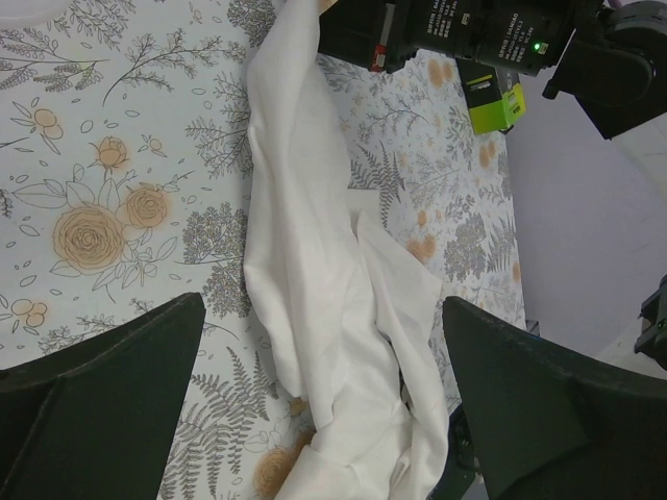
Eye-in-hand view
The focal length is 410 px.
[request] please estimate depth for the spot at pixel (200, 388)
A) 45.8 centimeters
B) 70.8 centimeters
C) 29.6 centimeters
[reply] C
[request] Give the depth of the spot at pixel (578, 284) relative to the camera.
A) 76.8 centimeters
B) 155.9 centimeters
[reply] A
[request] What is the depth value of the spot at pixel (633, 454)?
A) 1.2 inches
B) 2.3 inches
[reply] B
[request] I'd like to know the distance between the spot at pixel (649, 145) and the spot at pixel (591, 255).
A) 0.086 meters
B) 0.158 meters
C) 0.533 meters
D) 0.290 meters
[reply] C
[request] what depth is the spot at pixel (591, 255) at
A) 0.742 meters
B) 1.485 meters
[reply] A
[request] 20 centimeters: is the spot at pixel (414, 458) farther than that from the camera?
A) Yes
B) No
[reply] A
